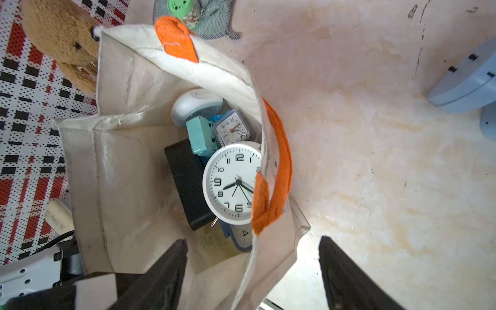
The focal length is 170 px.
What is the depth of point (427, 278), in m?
0.27
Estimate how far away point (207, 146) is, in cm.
30.7
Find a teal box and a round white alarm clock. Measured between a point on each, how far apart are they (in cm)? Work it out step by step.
Teal box: at (199, 134), depth ~ 31.0 cm
Round white alarm clock: at (231, 182), depth ~ 24.5 cm
Gap in the image plane ~ 9.4 cm
Depth gap = 31.0 - 24.5 = 6.5 cm
Straight-line distance = sqrt(gap in the image plane**2 + depth gap**2) = sqrt(9.4**2 + 6.5**2) = 11.4 cm
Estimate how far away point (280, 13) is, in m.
0.38
